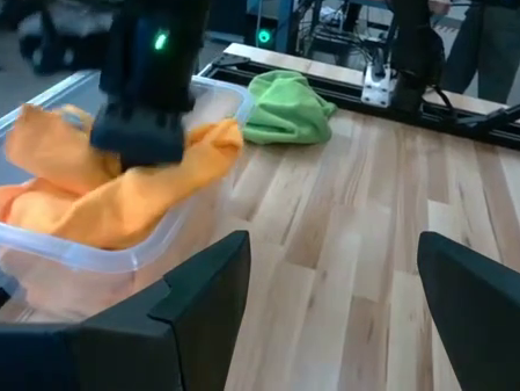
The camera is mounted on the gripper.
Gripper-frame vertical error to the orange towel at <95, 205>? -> The up/down move of the end effector in its own frame that lines it up with the orange towel at <95, 205> is 4.4 cm down.
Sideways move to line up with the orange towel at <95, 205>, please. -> 15.3 cm to the left to line up with the orange towel at <95, 205>.
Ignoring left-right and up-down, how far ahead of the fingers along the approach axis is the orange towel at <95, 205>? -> About 13.6 cm along the axis.
